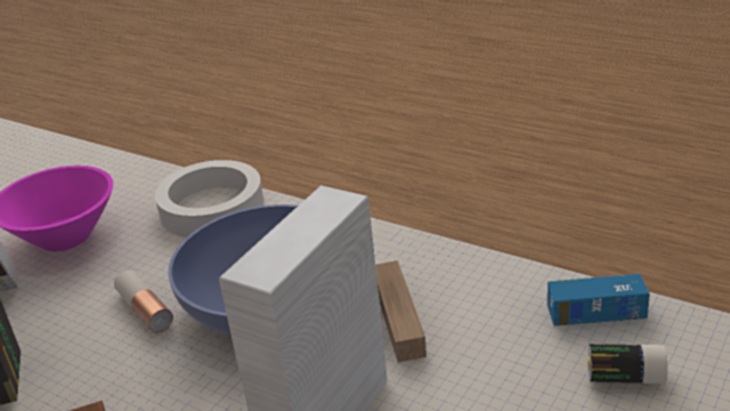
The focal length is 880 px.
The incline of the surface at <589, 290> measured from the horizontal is 0 degrees.
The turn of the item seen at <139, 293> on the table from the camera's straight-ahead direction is 33 degrees.
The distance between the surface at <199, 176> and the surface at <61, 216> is 5 inches.
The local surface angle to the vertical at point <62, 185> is 34 degrees.
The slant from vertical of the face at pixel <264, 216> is 9 degrees.
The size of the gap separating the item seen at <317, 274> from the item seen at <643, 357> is 5 inches.
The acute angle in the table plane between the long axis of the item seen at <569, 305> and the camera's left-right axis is 1 degree.
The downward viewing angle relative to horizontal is 32 degrees.
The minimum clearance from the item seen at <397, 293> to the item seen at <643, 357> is 4 inches.
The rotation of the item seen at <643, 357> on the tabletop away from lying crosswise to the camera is 7 degrees.
